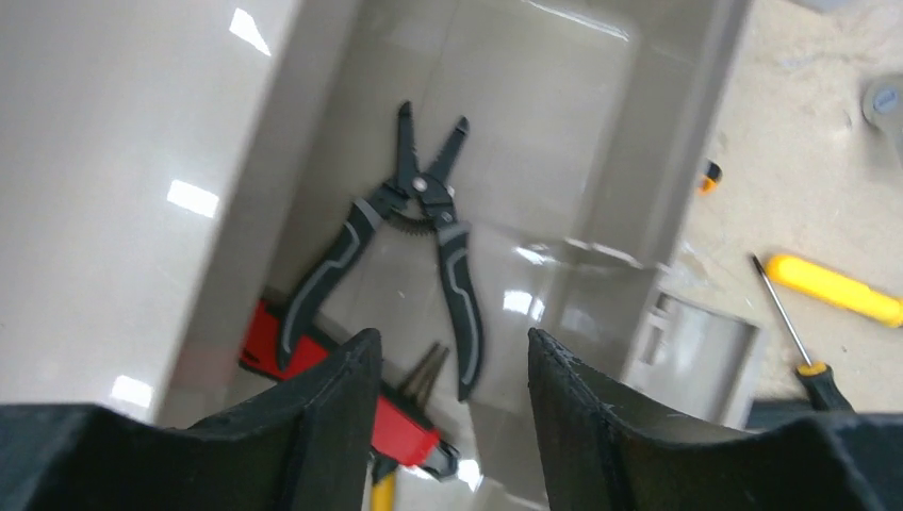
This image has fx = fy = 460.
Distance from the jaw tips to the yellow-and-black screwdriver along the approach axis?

Around 2.2 inches.

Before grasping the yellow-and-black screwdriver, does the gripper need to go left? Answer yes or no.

No.

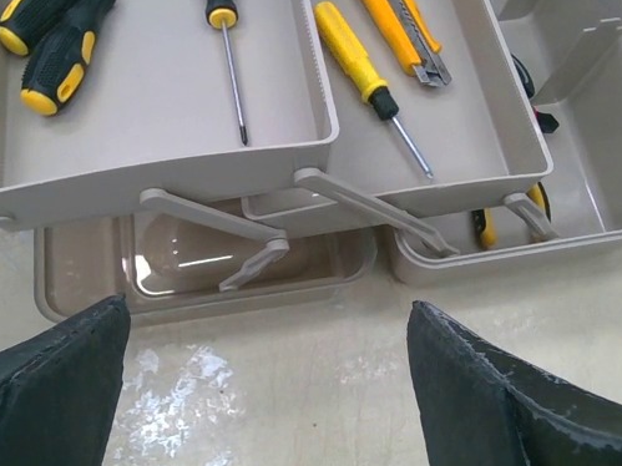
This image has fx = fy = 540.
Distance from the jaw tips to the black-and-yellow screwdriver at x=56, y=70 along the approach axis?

Around 5.8 inches.

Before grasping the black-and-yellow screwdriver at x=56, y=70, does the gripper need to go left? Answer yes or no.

Yes.

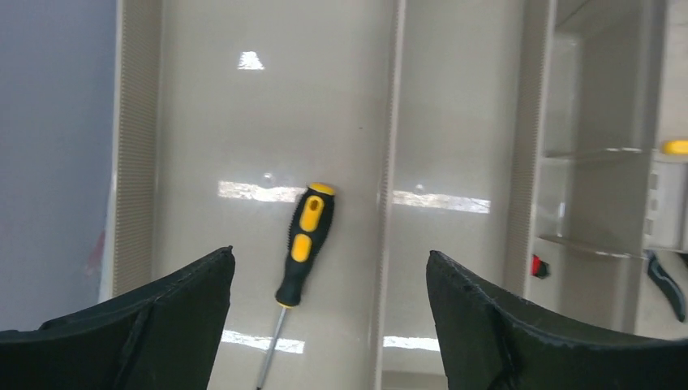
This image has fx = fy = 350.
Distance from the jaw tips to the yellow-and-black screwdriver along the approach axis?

Around 2.1 inches.

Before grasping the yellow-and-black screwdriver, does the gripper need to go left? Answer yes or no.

Yes.

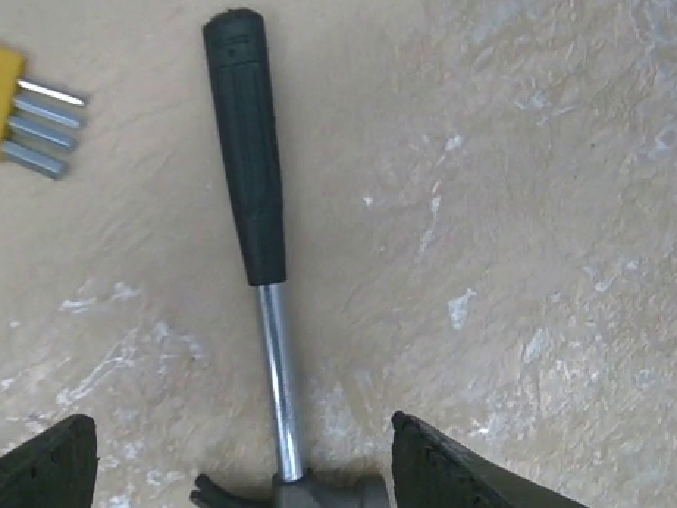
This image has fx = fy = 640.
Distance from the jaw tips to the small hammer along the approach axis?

Around 0.6 inches.

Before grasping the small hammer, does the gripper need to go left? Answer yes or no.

No.

